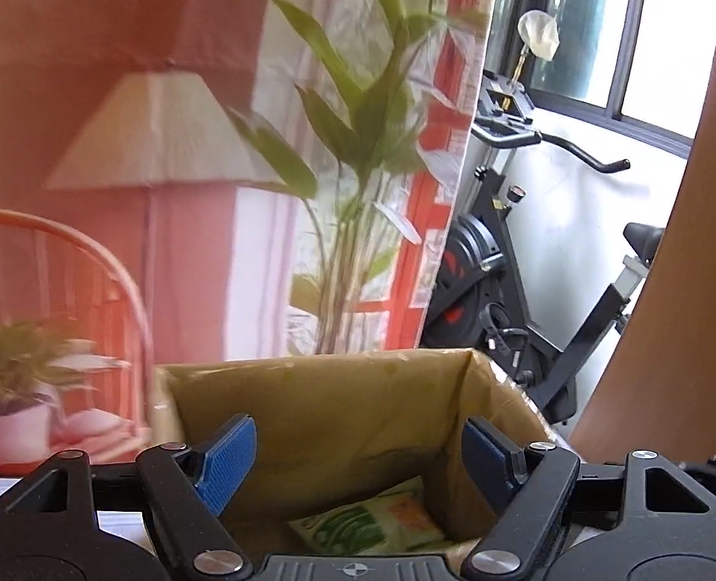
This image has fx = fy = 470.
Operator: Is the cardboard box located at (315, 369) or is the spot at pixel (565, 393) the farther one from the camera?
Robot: spot at pixel (565, 393)
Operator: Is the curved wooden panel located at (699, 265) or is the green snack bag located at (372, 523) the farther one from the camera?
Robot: curved wooden panel
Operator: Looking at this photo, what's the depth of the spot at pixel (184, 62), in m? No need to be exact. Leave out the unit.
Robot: 0.41
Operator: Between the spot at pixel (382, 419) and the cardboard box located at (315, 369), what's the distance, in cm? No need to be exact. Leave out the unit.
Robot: 9
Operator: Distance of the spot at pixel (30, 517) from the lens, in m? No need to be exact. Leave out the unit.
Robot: 0.06
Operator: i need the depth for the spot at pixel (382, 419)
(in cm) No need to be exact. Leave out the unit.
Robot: 42
